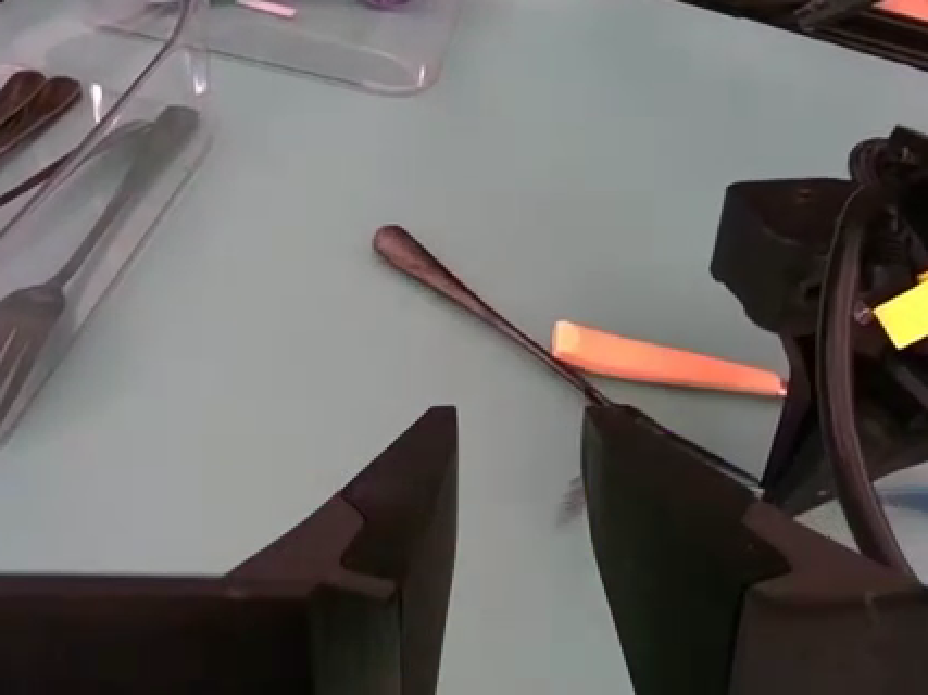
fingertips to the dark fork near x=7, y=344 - 25.3 centimeters.
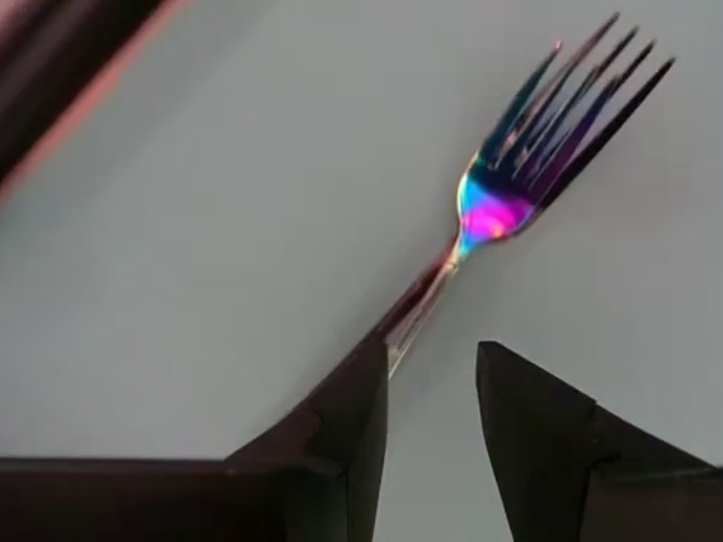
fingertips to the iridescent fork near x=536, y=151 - 8.2 centimeters.
